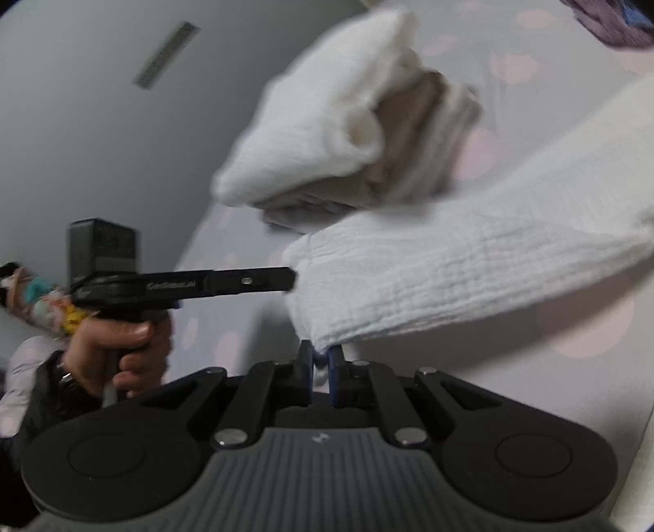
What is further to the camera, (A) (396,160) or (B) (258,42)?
(B) (258,42)

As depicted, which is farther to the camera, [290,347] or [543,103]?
[290,347]

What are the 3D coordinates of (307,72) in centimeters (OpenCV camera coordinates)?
(-1.5, -19.9, 25.2)

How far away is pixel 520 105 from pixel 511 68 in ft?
0.243

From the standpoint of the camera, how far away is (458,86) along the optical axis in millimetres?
253

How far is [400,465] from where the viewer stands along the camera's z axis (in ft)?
0.159

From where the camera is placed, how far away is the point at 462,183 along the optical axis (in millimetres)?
244

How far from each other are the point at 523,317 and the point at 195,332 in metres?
0.530

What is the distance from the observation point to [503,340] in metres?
0.177

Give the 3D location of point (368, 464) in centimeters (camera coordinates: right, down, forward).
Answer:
(0.9, 3.6, 5.0)

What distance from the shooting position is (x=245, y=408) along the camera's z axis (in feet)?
0.219

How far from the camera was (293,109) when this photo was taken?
231 mm

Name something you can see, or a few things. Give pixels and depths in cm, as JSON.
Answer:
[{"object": "sleeve", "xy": [327, 135], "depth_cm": 20.1}, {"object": "grey wall", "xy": [82, 123], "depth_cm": 89.7}]

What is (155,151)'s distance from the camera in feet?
3.643

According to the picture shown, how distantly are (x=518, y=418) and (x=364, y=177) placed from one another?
21.9 centimetres

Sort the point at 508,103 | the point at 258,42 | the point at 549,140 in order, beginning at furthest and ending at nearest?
the point at 258,42 > the point at 508,103 > the point at 549,140

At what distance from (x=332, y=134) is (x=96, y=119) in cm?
136.6

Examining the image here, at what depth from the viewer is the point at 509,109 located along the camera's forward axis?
0.227m
